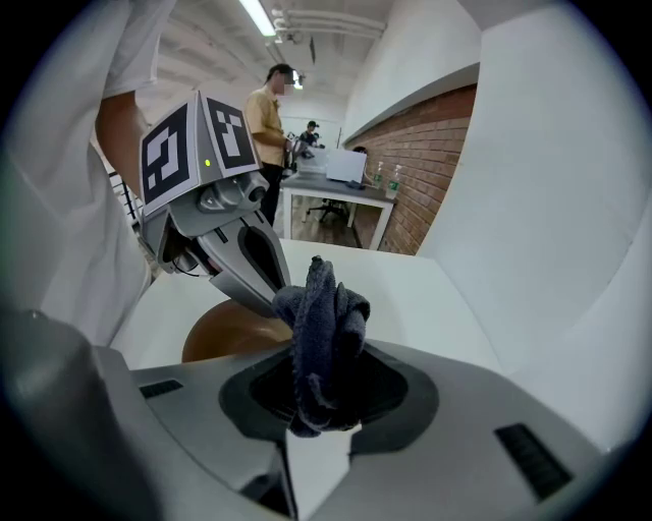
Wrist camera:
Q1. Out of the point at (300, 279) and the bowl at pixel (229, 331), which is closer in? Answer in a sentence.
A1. The nearer to the camera, of the point at (300, 279) and the bowl at pixel (229, 331), is the bowl at pixel (229, 331).

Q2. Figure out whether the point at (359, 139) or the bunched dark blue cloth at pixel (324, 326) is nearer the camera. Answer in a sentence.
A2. Of the point at (359, 139) and the bunched dark blue cloth at pixel (324, 326), the one nearer the lens is the bunched dark blue cloth at pixel (324, 326).

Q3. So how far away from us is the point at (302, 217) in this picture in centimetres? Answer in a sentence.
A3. From the viewpoint of this photo, the point at (302, 217) is 240.3cm away.

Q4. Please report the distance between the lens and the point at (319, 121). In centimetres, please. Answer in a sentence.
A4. From where the picture was taken, the point at (319, 121) is about 354.8cm away.

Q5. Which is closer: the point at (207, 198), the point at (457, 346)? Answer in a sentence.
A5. Of the point at (207, 198) and the point at (457, 346), nearest the camera position is the point at (207, 198).

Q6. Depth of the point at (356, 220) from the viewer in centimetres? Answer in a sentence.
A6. The point at (356, 220) appears at a camera distance of 207.6cm.

